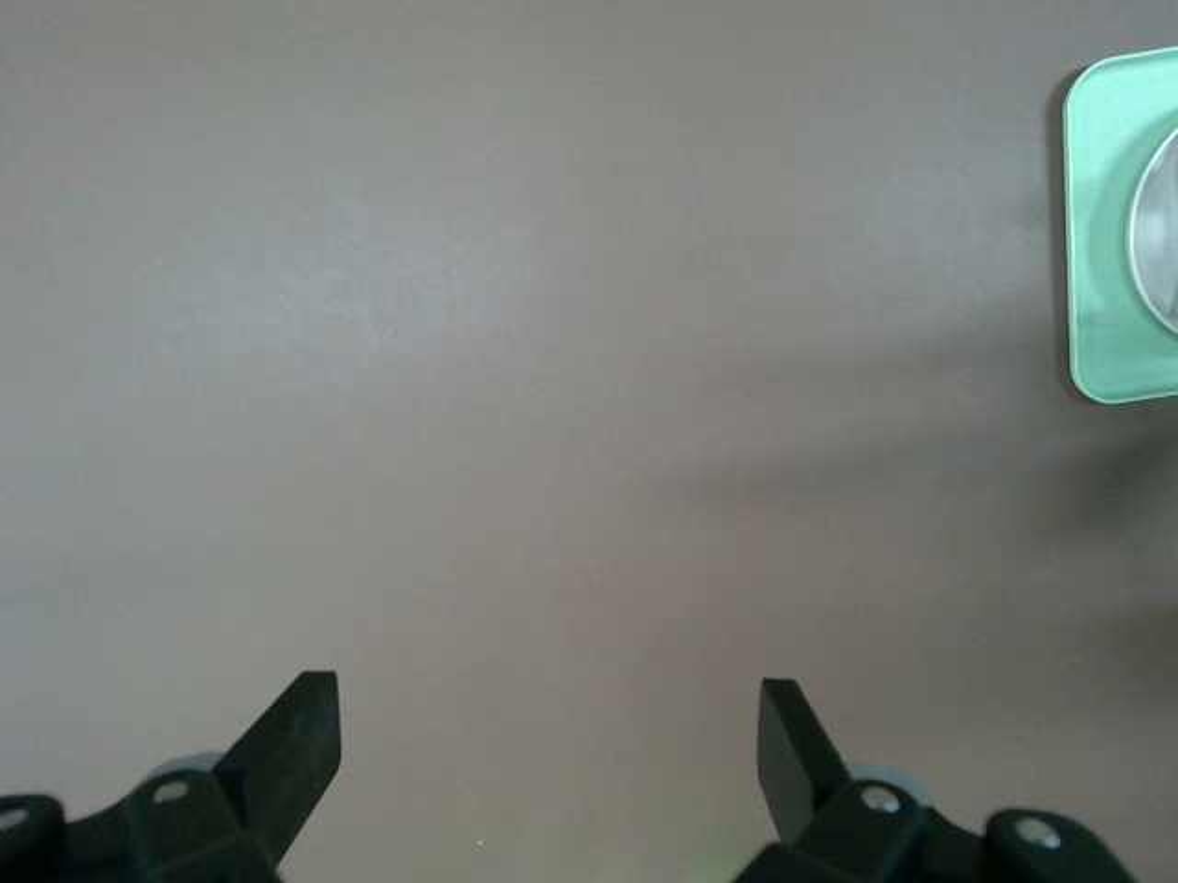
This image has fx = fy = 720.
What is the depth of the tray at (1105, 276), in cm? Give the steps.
Physical size ≈ 26.7 cm
Opposite edges: (1119, 56), (1119, 403)
Size in pixels = 403 − 56 = 347 px
Depth = focal length × physical size / size in pixels = 720 × 26.7 / 347 = 55.4 cm
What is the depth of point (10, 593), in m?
0.61
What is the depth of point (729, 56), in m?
0.54
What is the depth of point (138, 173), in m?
0.56
